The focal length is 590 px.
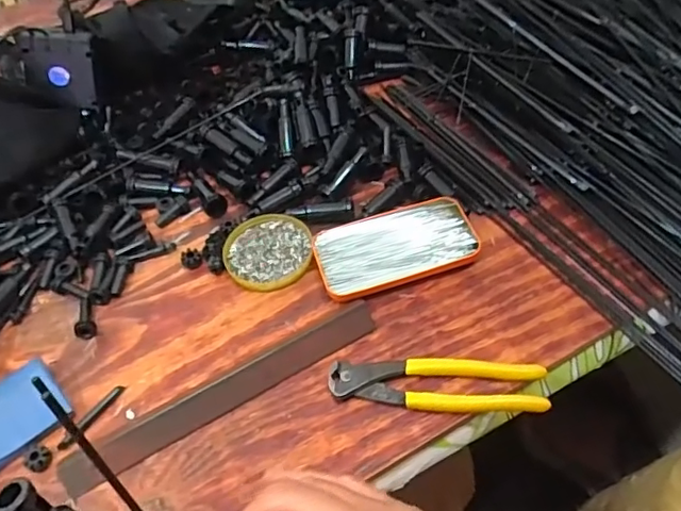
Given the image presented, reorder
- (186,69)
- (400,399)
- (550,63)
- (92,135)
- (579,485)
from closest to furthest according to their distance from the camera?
1. (400,399)
2. (550,63)
3. (92,135)
4. (186,69)
5. (579,485)

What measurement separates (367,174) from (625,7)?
12.19 inches

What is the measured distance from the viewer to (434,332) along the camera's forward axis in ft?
1.63

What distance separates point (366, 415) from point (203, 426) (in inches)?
5.08

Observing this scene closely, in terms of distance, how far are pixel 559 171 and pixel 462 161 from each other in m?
0.10

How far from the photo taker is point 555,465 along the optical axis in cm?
113.6

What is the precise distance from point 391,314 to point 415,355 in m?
0.04

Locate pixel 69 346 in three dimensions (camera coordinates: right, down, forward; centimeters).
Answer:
(-24.1, 8.1, 52.8)

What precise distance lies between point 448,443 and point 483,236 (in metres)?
0.20

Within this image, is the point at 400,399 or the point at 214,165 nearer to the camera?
the point at 400,399

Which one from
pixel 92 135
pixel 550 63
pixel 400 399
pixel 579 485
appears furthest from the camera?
pixel 579 485

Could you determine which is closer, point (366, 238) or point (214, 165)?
point (366, 238)

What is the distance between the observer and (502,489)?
1.20 metres

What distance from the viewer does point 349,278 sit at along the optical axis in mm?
529

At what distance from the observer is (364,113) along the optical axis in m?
0.66

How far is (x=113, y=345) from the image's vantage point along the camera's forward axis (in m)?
0.52

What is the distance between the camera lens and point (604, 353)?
0.51 metres

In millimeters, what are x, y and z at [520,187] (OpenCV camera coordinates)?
(179, -67, 587)

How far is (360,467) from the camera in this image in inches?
17.31

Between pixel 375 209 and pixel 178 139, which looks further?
pixel 178 139

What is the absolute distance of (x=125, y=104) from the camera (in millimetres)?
715

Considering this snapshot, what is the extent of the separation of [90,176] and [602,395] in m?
0.96

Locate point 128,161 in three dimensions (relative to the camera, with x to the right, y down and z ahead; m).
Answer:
(-0.226, -0.100, 0.630)
